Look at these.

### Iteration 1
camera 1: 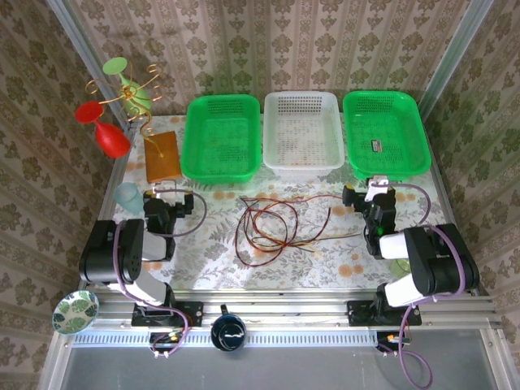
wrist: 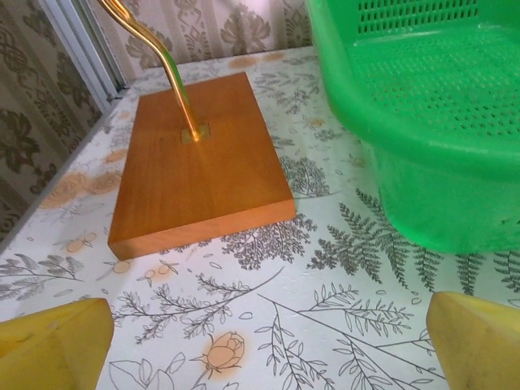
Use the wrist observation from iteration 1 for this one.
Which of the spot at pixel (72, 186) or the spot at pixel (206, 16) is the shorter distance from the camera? the spot at pixel (72, 186)
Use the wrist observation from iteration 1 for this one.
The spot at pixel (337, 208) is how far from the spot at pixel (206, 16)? 34.7 cm

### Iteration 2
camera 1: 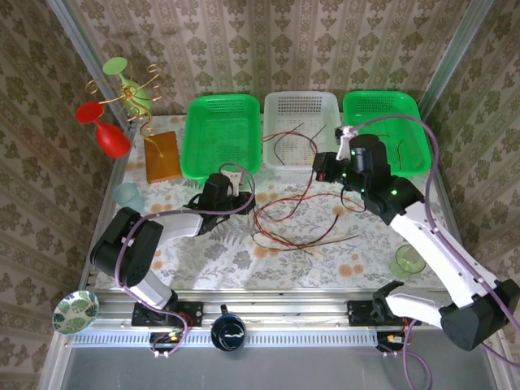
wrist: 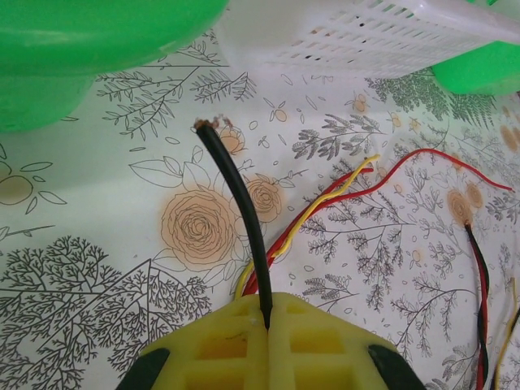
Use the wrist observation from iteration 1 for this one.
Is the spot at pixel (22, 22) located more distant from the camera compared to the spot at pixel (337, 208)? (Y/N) Y
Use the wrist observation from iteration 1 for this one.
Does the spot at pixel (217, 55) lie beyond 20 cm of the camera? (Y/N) Y
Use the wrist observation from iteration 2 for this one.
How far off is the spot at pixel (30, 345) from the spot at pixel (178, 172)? 9.1 cm
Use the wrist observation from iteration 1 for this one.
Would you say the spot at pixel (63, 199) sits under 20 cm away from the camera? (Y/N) N
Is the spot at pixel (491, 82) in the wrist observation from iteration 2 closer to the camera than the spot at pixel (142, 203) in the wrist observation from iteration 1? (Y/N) N
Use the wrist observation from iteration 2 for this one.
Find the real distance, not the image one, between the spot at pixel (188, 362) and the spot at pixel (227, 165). 4.1 cm
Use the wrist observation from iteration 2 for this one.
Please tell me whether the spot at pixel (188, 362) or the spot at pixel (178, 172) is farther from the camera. the spot at pixel (178, 172)
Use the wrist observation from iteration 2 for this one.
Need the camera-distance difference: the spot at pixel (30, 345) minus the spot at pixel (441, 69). -24.1 cm
